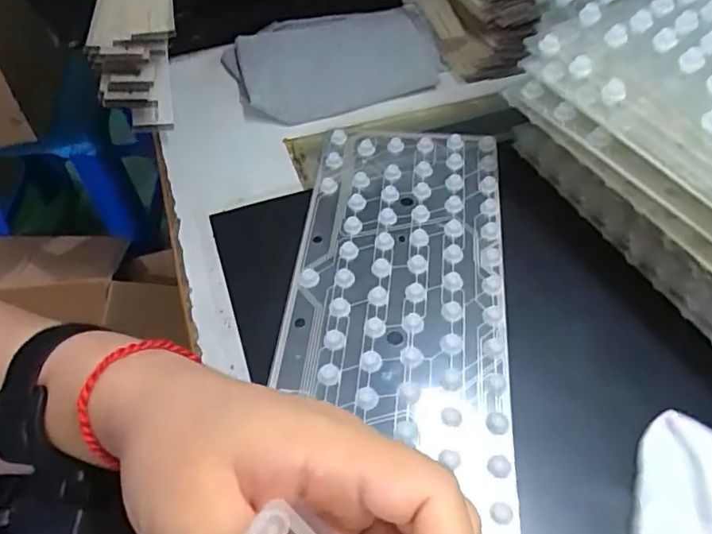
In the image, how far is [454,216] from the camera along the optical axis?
34.6 centimetres

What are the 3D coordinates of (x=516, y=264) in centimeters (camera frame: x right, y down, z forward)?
(8.7, -0.2, 32.5)

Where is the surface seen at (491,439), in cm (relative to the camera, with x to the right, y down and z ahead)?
(5.8, 7.4, 25.9)

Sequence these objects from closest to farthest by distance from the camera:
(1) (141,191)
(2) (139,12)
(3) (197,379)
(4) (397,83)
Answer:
(3) (197,379), (2) (139,12), (4) (397,83), (1) (141,191)

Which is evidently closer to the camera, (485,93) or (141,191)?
(485,93)

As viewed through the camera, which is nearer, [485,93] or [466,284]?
[466,284]

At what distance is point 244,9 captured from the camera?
431 millimetres

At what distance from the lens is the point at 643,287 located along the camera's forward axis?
1.085 feet

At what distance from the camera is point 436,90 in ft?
1.407

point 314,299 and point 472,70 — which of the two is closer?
point 314,299

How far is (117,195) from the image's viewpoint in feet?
3.747

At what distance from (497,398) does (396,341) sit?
0.179 ft

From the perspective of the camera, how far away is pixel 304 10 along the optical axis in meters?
0.453

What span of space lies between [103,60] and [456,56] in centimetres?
25.9

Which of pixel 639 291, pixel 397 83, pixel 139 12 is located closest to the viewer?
pixel 639 291

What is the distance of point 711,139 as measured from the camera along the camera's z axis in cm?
25.8

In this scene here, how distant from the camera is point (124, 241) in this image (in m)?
1.218

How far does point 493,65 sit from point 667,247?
0.657ft

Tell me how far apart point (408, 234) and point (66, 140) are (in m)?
0.886

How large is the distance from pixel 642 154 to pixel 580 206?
0.253 ft

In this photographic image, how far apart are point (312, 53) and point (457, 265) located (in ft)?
0.706

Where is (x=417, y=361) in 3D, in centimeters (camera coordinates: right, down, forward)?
(2.9, 4.5, 28.5)

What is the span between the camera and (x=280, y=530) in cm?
16.0
